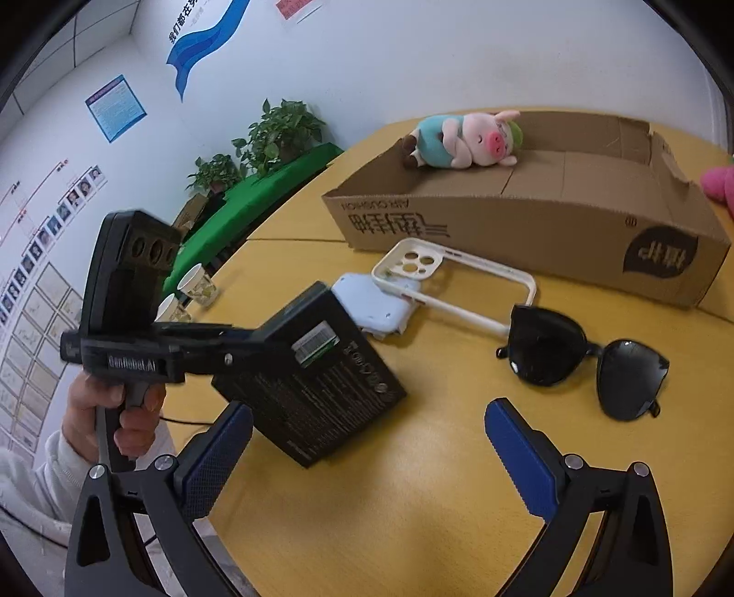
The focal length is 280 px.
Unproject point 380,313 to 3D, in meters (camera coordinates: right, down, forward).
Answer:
(0.012, -0.006, 0.272)

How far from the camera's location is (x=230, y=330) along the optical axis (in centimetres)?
17.7

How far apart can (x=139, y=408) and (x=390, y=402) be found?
21.1 centimetres

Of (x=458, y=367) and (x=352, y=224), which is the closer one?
(x=458, y=367)

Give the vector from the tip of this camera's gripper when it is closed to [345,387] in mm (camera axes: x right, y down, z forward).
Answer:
(-17, 11, 66)

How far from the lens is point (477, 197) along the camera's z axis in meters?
0.22

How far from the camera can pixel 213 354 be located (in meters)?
0.14

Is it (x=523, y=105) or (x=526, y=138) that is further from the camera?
(x=523, y=105)

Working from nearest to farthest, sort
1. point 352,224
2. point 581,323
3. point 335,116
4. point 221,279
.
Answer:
point 581,323 < point 352,224 < point 221,279 < point 335,116

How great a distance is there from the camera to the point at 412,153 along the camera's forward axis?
0.41m

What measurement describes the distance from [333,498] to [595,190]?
460 mm

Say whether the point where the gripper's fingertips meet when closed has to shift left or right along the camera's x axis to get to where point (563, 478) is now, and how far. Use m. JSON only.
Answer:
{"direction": "right", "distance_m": 0.055}

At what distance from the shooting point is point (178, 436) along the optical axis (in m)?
0.32

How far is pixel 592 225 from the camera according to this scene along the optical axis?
0.16 meters

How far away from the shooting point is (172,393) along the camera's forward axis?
391 millimetres

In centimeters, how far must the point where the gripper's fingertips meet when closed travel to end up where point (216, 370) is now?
9.1

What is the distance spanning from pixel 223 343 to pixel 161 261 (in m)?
0.09

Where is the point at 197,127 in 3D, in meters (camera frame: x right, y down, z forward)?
(-1.409, -1.579, 1.612)

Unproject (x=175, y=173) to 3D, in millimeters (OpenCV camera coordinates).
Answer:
(-1616, -1220, 1729)

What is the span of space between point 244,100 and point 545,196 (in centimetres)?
173.9

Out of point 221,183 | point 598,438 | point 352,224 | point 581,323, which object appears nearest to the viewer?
point 598,438

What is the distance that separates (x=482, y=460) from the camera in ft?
0.55

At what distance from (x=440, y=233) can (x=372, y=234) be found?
98 millimetres

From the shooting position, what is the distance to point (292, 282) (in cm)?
41.9

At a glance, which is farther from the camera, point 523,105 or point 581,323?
point 523,105

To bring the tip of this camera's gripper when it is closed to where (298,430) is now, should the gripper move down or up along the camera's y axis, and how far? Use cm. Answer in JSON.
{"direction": "down", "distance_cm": 4.5}

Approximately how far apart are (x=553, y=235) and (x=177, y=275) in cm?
115.8
